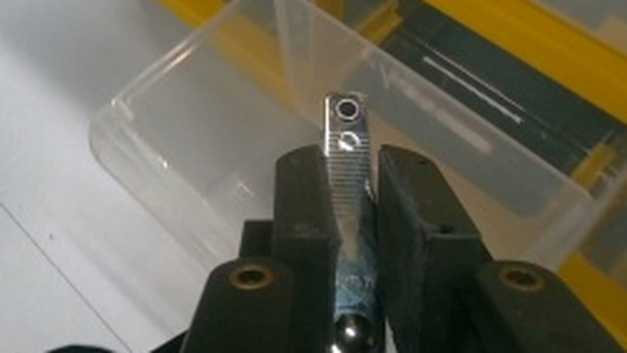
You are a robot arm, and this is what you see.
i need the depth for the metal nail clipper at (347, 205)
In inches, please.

It's 3.6 in away.

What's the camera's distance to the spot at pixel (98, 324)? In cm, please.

About 22.7 cm from the camera.

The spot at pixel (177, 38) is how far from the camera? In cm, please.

The camera is 29.4 cm from the spot at pixel (177, 38).

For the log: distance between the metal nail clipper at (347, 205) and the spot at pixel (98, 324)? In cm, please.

The distance is about 17.5 cm.

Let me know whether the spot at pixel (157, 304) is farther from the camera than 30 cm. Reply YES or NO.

NO

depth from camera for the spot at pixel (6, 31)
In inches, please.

It's roughly 11.7 in from the lens.

